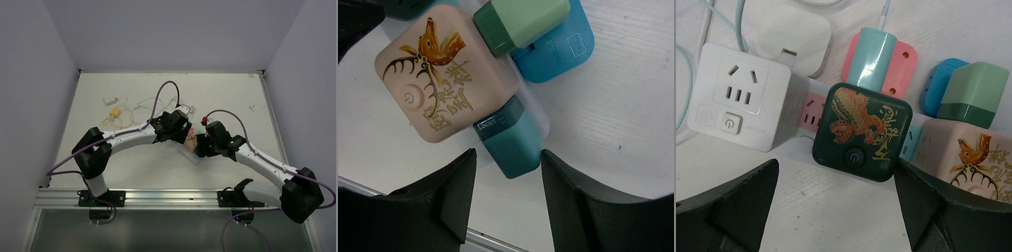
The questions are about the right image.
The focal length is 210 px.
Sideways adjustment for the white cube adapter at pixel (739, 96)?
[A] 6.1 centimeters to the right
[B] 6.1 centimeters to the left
B
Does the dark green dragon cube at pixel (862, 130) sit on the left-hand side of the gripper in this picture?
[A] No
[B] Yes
A
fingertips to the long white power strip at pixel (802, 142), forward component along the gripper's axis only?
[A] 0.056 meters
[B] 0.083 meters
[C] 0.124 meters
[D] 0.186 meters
A
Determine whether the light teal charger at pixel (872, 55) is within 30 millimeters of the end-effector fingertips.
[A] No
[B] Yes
A
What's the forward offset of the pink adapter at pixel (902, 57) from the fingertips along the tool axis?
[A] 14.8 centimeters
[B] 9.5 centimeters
B
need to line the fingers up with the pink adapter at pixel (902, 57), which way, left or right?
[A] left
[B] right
B
